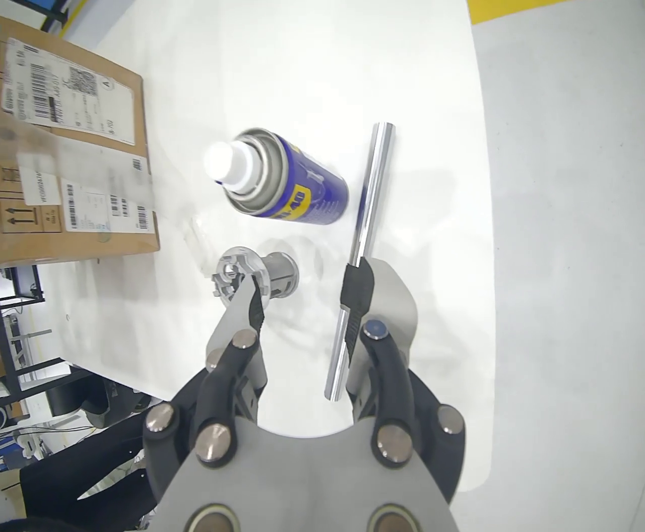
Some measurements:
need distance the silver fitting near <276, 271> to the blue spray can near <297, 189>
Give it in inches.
3 in

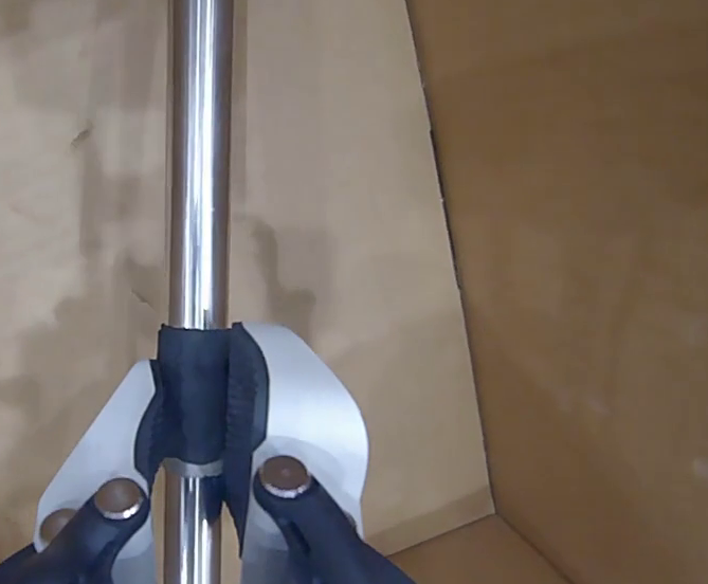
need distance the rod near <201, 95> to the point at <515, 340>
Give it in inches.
5 in

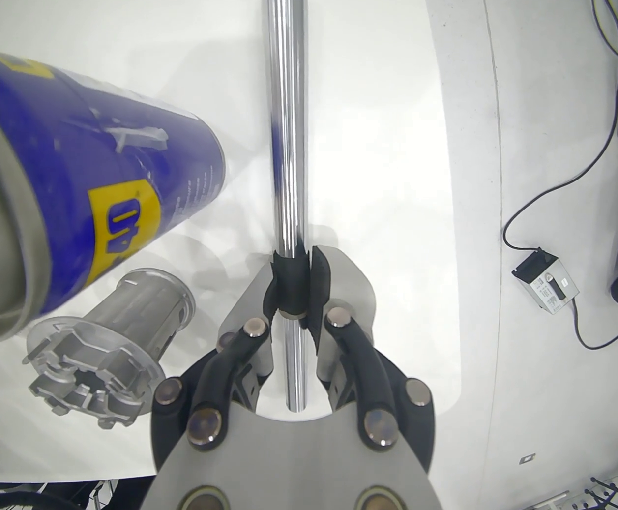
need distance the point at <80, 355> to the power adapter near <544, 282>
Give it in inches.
46 in

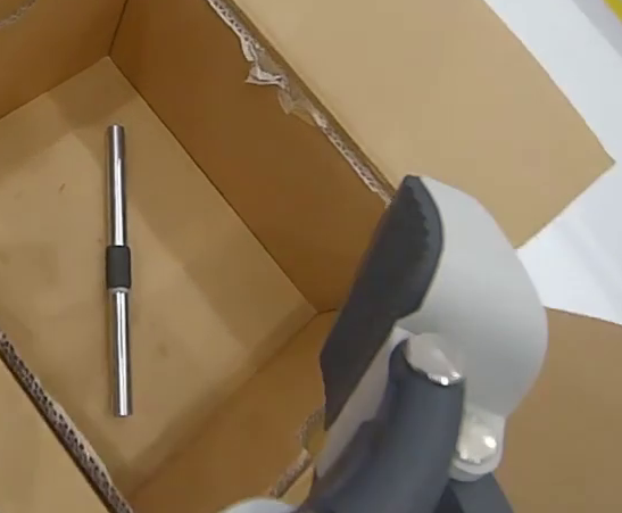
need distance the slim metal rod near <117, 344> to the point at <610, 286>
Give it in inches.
60 in

